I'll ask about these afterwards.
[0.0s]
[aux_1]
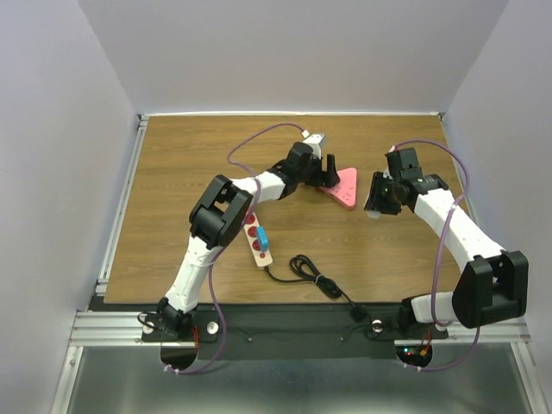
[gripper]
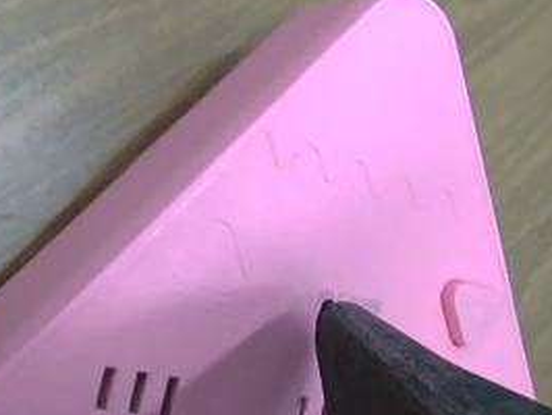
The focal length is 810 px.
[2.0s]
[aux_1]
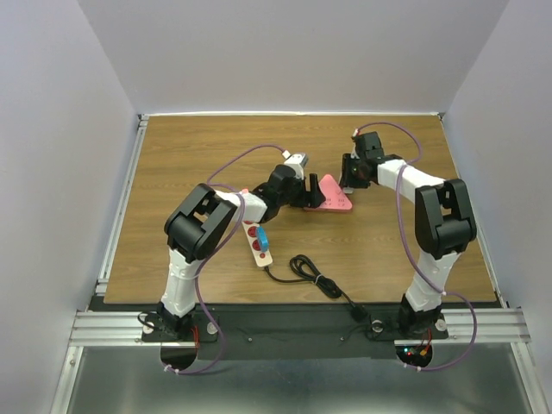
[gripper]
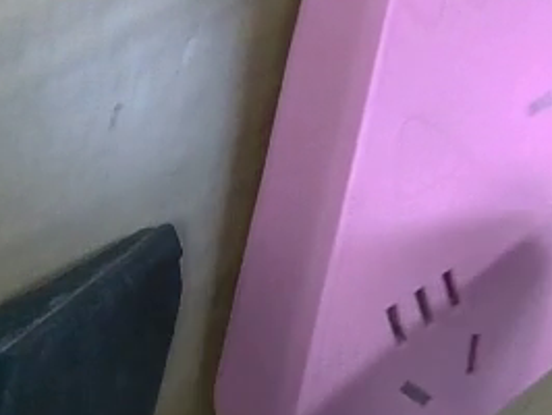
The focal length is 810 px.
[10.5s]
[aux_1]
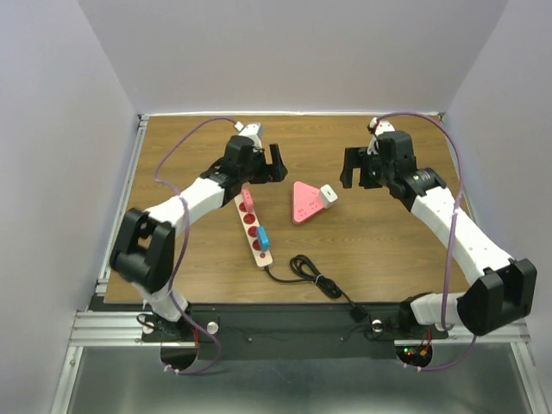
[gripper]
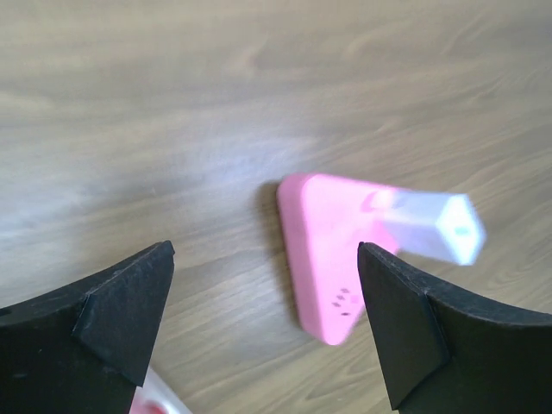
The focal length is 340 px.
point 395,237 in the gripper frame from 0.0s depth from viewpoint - 0.17 meters
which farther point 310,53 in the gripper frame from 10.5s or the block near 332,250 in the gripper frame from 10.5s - point 310,53 in the gripper frame from 10.5s
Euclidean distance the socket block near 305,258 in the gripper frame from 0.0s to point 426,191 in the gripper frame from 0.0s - 0.03 meters
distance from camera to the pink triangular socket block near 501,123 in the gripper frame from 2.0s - 0.14 meters
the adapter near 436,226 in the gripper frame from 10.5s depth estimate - 0.23 meters
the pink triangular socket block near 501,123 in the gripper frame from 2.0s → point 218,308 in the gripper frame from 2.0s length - 0.07 meters
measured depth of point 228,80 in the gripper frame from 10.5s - 0.26 meters
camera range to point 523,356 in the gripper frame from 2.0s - 0.15 meters
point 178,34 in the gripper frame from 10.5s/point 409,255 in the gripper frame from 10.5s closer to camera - point 178,34 in the gripper frame from 10.5s
